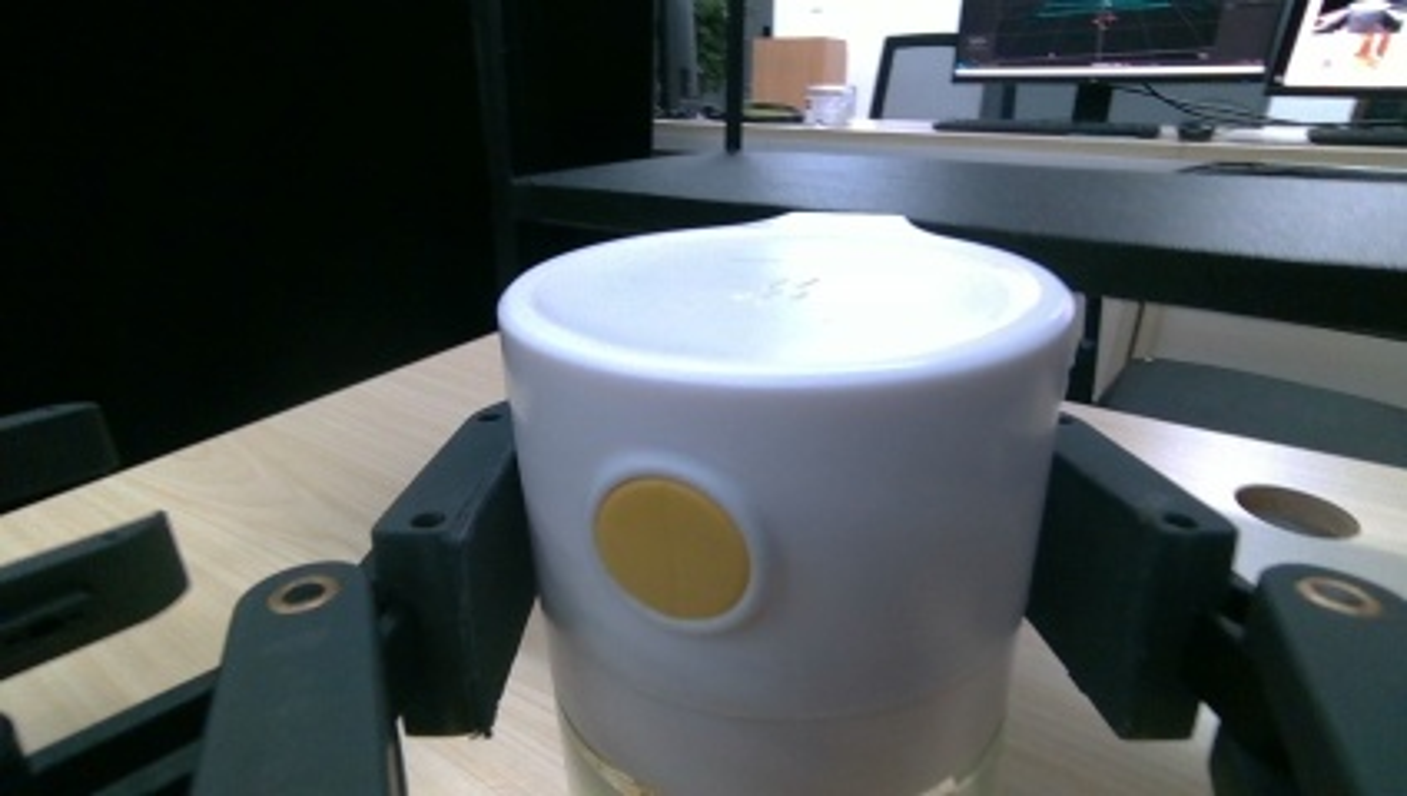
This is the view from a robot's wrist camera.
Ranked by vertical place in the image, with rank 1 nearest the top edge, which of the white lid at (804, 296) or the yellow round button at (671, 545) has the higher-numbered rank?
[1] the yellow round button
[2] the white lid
1
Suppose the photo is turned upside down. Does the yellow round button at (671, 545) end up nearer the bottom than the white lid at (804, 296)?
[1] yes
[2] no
2
